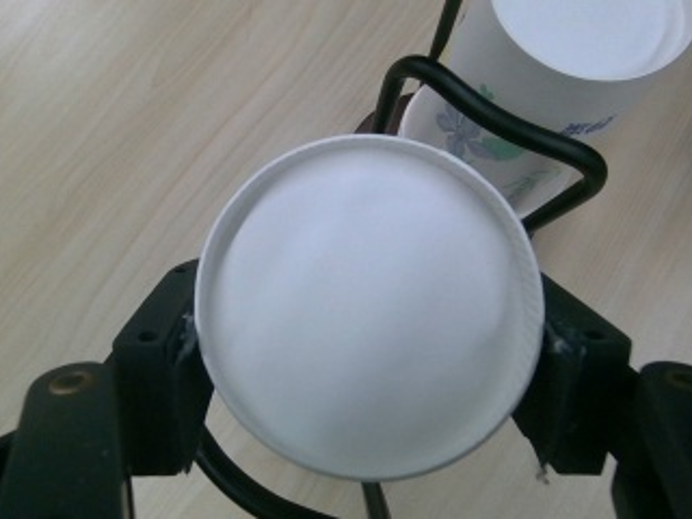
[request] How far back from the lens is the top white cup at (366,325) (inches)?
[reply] 3.1
